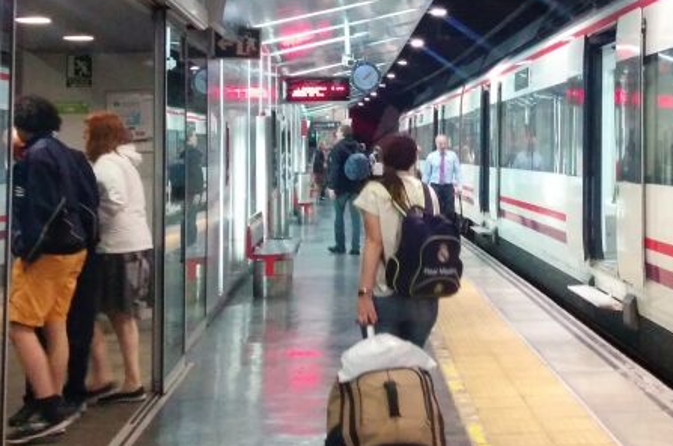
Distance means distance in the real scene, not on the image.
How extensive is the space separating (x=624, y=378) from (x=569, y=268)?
8.98ft

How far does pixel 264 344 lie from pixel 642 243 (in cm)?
293

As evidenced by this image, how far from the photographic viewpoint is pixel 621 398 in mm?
5389

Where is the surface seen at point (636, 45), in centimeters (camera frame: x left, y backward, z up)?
(-216, -634, 127)

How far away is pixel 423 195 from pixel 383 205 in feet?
0.76

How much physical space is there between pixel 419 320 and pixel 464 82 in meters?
12.9

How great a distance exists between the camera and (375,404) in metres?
3.11

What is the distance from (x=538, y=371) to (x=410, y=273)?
2.27m

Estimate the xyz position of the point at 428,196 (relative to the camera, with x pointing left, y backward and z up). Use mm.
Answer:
(-458, -4425, 132)

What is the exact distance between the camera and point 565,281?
8.80 meters

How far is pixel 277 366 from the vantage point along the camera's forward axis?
6342 mm

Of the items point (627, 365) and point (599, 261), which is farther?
point (599, 261)

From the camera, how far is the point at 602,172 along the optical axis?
776 centimetres

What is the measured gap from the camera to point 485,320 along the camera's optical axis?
7.73m

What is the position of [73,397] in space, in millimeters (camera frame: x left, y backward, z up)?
(1558, -5283, -1026)

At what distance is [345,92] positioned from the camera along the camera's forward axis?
14.7 m

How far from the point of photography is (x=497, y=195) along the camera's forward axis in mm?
12502

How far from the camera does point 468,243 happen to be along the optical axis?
1446 centimetres

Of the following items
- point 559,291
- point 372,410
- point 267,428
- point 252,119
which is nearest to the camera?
point 372,410

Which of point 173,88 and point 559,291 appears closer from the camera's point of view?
point 173,88

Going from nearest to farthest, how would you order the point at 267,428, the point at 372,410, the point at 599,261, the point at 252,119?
the point at 372,410
the point at 267,428
the point at 599,261
the point at 252,119

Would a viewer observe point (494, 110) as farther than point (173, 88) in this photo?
Yes

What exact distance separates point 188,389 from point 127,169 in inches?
59.9
